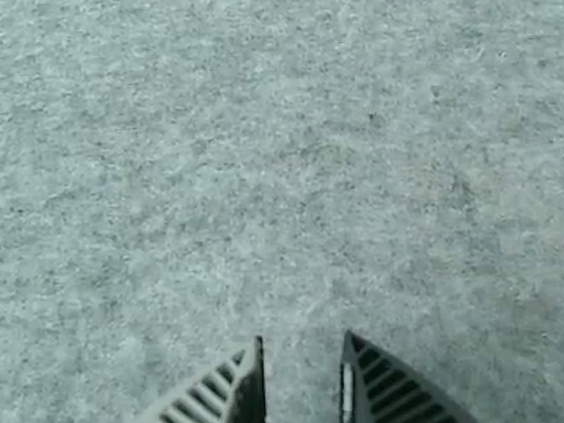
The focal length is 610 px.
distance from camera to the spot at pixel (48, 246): 9.0 inches
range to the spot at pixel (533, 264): 8.6 inches
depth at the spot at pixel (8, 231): 9.2 inches
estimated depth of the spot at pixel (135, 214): 9.1 inches
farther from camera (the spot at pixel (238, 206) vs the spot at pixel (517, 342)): the spot at pixel (238, 206)
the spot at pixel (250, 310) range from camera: 8.3 inches
